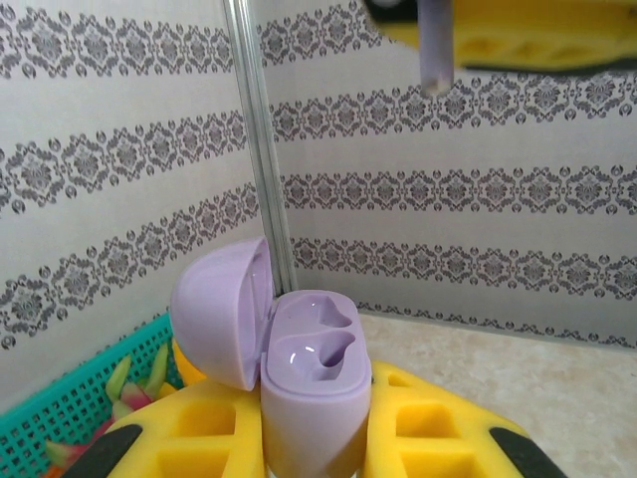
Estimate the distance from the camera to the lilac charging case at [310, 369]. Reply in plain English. Roughly 7.0 cm.
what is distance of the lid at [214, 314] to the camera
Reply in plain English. Roughly 6.4 cm.
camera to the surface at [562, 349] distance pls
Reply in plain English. Estimated at 54.8 cm.
